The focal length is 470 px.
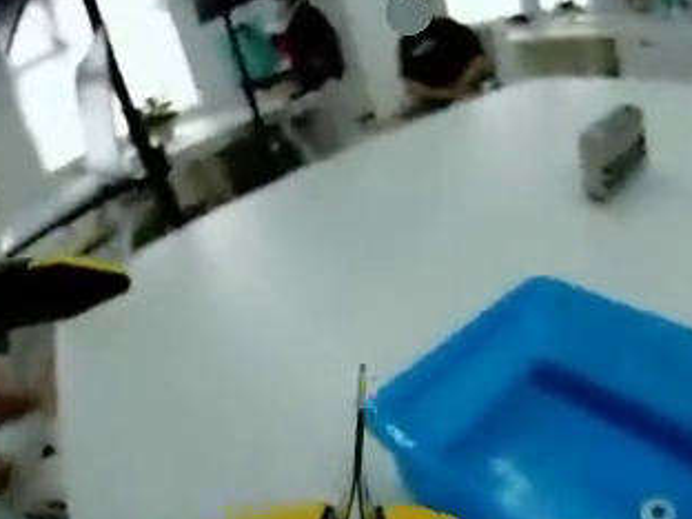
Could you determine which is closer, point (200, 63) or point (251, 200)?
point (251, 200)

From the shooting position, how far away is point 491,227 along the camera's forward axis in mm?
423

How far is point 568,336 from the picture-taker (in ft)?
0.72

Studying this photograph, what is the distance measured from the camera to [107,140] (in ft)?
2.34

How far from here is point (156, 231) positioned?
6.731 ft

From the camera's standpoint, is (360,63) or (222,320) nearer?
(222,320)

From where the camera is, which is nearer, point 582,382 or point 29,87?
point 582,382

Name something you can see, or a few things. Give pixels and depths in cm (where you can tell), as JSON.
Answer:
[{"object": "tweezers", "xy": [358, 451]}, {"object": "blue container", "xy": [564, 426], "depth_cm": 20.2}]

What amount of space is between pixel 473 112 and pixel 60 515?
1.05 m

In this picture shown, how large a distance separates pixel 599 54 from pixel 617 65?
136 millimetres

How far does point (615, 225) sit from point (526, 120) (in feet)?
1.40

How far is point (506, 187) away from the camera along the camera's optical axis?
1.630 ft

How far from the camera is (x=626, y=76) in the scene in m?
2.18

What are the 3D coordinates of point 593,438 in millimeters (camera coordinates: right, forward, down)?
(117, 188, 83)

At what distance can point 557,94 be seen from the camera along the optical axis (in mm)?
871

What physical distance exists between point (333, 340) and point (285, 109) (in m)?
1.89

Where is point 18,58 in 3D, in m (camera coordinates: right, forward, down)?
(-2.757, 3.007, -1.722)

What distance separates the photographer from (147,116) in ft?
8.89
